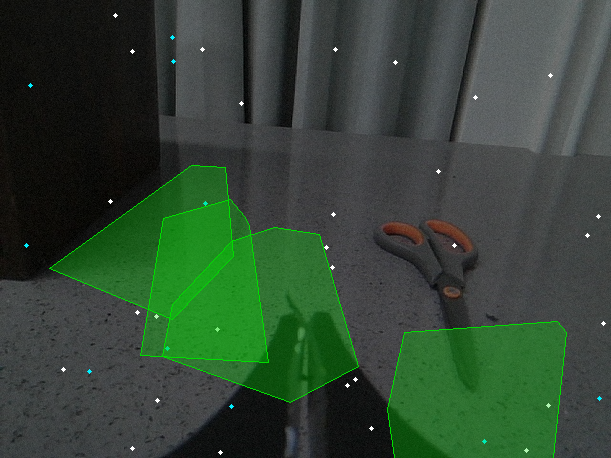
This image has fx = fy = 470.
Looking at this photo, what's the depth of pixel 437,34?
The depth of pixel 437,34 is 69.4 centimetres.
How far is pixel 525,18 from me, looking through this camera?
In camera coordinates, pixel 525,18 has a depth of 66.1 centimetres.
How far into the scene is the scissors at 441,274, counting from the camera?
The distance from the camera to the scissors at 441,274 is 32.5 centimetres.
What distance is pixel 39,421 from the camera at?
The camera sees pixel 39,421 at a depth of 19.7 centimetres.
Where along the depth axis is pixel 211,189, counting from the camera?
The camera sees pixel 211,189 at a depth of 46.4 centimetres.
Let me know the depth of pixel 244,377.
The camera sees pixel 244,377 at a depth of 23.0 centimetres.
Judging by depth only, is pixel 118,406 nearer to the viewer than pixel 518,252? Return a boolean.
true
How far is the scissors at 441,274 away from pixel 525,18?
The real-world distance between the scissors at 441,274 and pixel 525,18 is approximately 50.9 centimetres.
